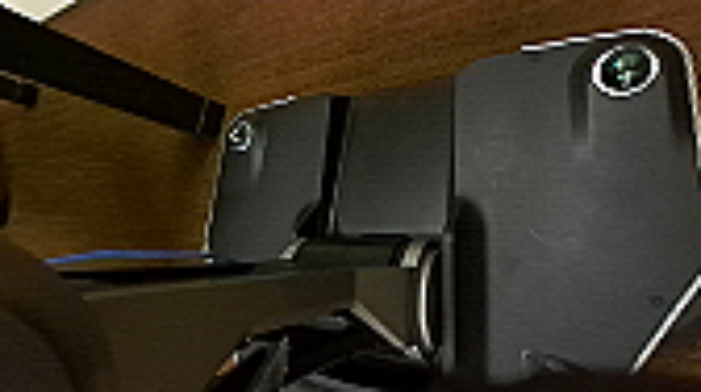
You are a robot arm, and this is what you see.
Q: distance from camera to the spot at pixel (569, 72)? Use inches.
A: 16.4
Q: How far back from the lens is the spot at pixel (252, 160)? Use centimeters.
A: 63.5
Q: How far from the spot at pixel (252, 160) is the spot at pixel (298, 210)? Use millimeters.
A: 142
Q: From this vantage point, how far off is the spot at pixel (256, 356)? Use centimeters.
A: 14.7
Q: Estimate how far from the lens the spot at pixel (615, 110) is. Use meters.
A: 0.391
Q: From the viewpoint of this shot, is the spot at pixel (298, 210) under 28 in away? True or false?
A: true
